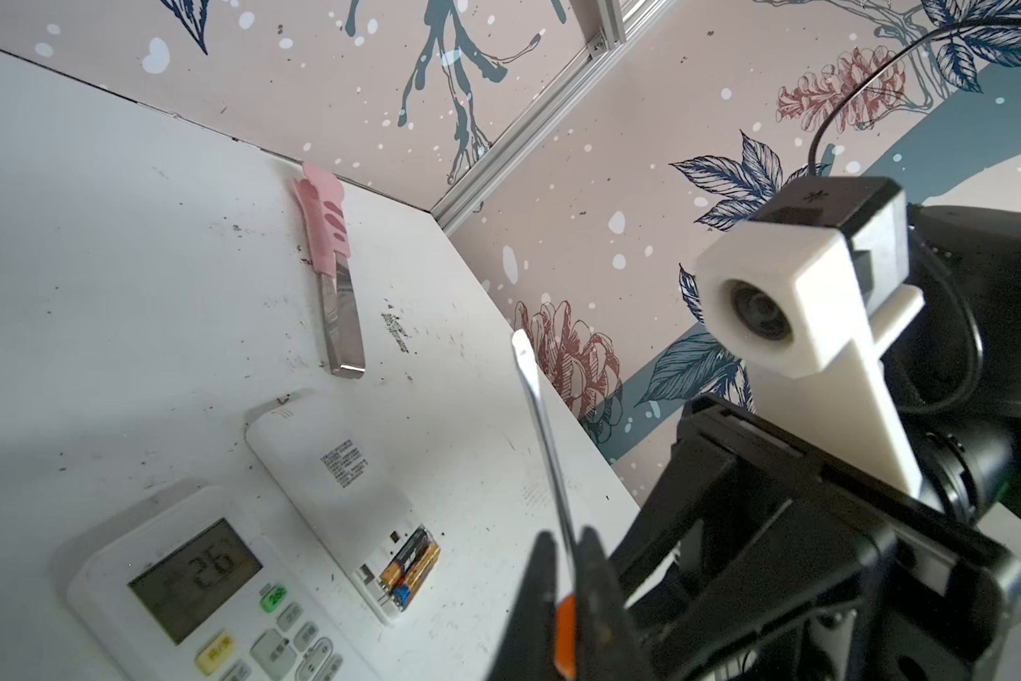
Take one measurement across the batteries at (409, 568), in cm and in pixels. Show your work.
True size ≈ 4.0 cm
Opposite edges: (388, 597), (432, 539)
Size in the image = sqrt((432 - 388)^2 + (597 - 539)^2) = 73 px
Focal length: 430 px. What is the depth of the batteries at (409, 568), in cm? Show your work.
Depth = focal length * true size / size in the image = 430 * 4.0 / 73 = 23.6 cm
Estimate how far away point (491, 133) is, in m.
0.729
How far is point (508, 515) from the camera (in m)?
0.376
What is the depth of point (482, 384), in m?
0.492
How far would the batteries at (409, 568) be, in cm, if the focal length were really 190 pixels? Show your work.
Depth = focal length * true size / size in the image = 190 * 4.0 / 73 = 10.4 cm
